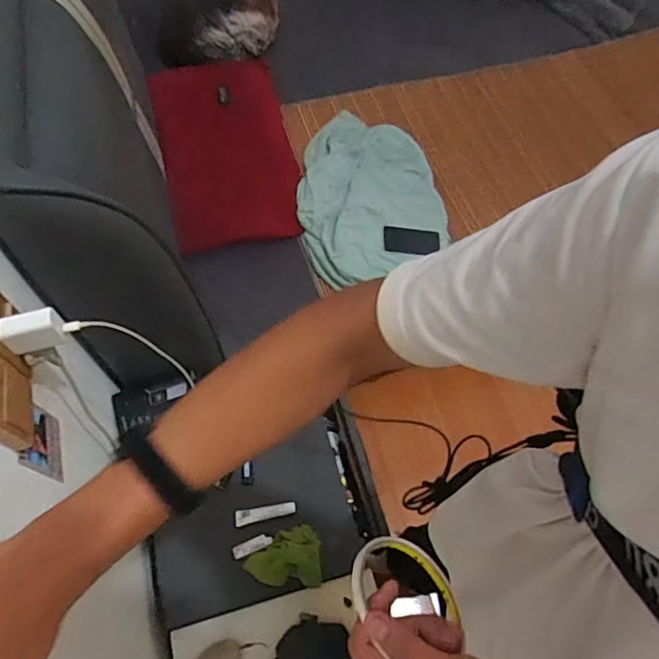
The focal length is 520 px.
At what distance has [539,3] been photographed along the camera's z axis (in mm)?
2139

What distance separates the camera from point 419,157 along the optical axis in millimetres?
1647

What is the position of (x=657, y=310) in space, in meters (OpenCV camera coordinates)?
(0.142, -0.008, 0.226)

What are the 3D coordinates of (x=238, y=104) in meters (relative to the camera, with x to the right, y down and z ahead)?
(-0.288, -0.712, 1.652)

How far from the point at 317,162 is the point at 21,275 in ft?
3.242

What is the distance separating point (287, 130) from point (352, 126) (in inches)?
8.66

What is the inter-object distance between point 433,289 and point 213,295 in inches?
42.01

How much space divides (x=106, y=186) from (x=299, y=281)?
52.4 cm

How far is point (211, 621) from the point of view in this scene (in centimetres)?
98.7

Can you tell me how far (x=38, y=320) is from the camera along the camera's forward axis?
624mm

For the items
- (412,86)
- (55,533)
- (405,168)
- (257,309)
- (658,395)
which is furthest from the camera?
(412,86)

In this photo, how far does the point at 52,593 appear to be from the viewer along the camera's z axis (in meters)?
0.322

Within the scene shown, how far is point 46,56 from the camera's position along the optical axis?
100.8 cm

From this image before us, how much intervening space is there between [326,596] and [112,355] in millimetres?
643

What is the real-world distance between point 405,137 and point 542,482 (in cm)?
137.3

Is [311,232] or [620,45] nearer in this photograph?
[311,232]

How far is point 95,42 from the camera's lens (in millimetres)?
1056

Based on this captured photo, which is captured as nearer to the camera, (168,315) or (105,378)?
(168,315)

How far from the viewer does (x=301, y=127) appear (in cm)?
176.7

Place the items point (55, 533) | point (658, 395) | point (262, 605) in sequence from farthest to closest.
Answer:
point (262, 605)
point (55, 533)
point (658, 395)

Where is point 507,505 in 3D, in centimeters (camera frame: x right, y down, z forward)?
(16.7, 16.6, 49.1)

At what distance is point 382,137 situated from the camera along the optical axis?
158.9cm

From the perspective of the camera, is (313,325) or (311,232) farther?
(311,232)
